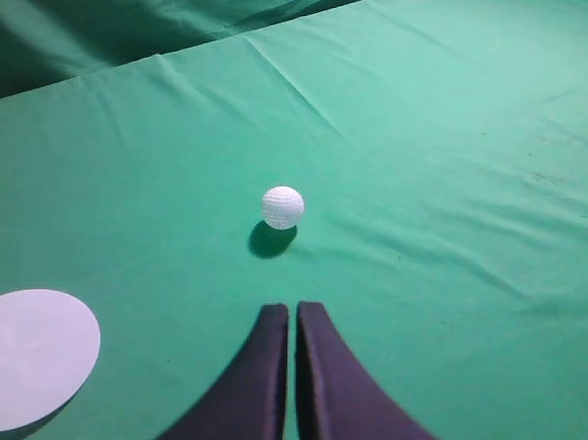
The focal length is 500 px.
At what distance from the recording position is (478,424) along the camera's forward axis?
0.341 metres

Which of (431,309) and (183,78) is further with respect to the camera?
(183,78)

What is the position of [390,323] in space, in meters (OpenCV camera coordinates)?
(0.075, 0.081, 0.395)

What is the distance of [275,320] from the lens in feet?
0.346

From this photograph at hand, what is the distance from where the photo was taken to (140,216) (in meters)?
0.486

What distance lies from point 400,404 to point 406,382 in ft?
0.056

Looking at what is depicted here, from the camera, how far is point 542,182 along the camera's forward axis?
49.8 cm

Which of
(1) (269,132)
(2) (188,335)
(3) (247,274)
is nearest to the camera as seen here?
(2) (188,335)

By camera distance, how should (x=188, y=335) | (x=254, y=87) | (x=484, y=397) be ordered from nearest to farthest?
1. (x=484, y=397)
2. (x=188, y=335)
3. (x=254, y=87)

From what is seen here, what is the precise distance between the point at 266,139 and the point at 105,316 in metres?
0.261

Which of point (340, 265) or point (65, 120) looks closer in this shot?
point (340, 265)

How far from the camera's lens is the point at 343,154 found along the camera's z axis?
53.9cm

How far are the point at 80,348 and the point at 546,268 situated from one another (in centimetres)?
38.2

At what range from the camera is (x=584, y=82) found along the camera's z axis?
61.8 cm

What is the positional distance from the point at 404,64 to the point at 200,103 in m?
0.274

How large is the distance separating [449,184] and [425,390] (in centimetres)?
22.1

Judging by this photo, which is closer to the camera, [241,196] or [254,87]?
[241,196]

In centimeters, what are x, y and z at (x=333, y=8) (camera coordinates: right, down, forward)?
(6.3, -33.7, 79.3)

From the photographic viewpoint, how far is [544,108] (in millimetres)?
582

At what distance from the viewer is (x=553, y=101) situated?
591 mm

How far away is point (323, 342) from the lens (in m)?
0.097

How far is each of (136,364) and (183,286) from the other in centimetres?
7.5

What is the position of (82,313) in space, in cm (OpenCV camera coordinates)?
(-17.1, 7.6, 40.5)
